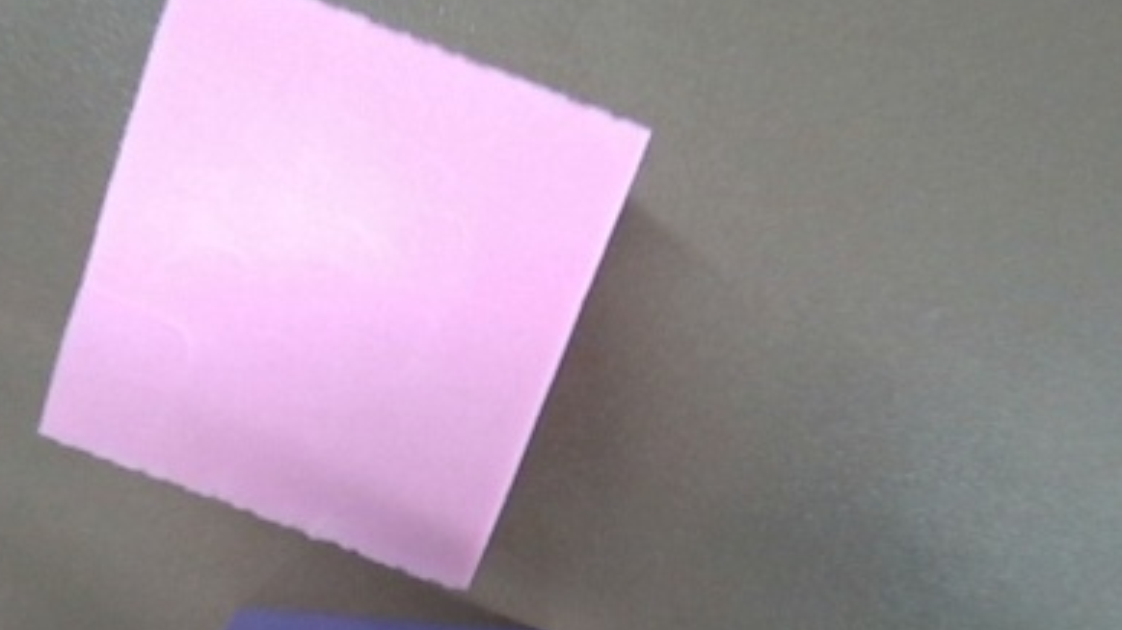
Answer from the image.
| estimated width of the pink block at [357, 218] | 6.0 cm |
